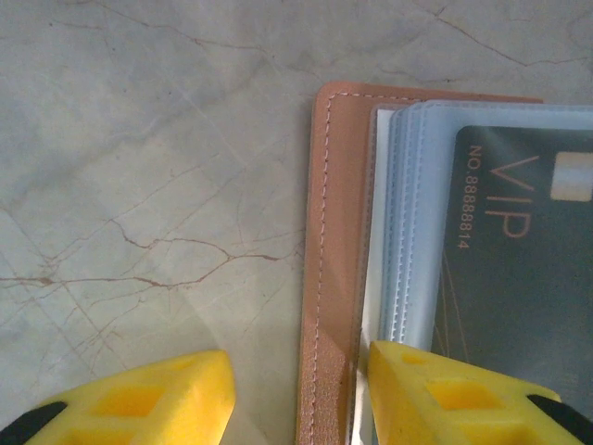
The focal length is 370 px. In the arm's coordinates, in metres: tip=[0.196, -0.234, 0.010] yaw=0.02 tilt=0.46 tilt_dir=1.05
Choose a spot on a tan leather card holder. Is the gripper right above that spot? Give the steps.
Tan leather card holder: at (333, 233)
Spot straight below the gripper: (294, 361)
Offset right in the image: about 0.010 m
Offset up in the image: about 0.033 m
Image right, in the arm's axes = (cos(yaw), sin(yaw)) = (cos(0.02), sin(0.02)) = (1.000, 0.020)
Image up, in the arm's axes = (-sin(yaw), cos(yaw)) = (-0.020, 1.000)
Move = offset right * image right + offset up * image up = 0.010 * (1.000, 0.020) + 0.033 * (-0.020, 1.000) = (0.009, 0.033) m
New position = tip + move = (0.196, -0.234) + (0.009, 0.033) = (0.205, -0.201) m
Length of the move = sqrt(0.009^2 + 0.033^2) = 0.034 m
Lined up (within 0.02 m)? 0.034 >= 0.02, so no
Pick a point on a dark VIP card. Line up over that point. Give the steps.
Dark VIP card: at (519, 279)
Spot straight below the gripper: (294, 361)
Offset right in the image: about 0.055 m
Offset up in the image: about 0.021 m
Image right, in the arm's axes = (cos(yaw), sin(yaw)) = (cos(0.02), sin(0.02)) = (1.000, 0.020)
Image up, in the arm's axes = (-sin(yaw), cos(yaw)) = (-0.020, 1.000)
Move = offset right * image right + offset up * image up = 0.055 * (1.000, 0.020) + 0.021 * (-0.020, 1.000) = (0.055, 0.022) m
New position = tip + move = (0.196, -0.234) + (0.055, 0.022) = (0.251, -0.212) m
Length of the move = sqrt(0.055^2 + 0.022^2) = 0.059 m
Lined up before moving (within 0.02 m)? 0.059 >= 0.02, so no
